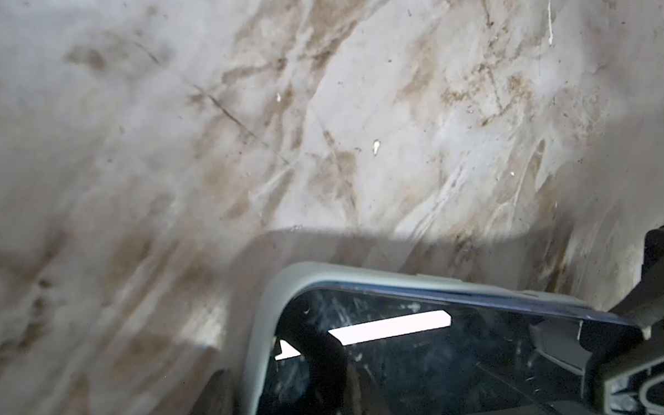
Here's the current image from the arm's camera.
the spot at pixel (355, 68) distance from lens: 11.0 cm.
proximity winner the spot at pixel (473, 228) vs the spot at pixel (42, 233): The spot at pixel (42, 233).
the spot at pixel (554, 387) / the spot at pixel (42, 233) distance: 17.8 cm.
the spot at pixel (345, 236) depth value: 11.5 cm.
line length the spot at pixel (345, 236) to the spot at pixel (561, 1): 14.6 cm.
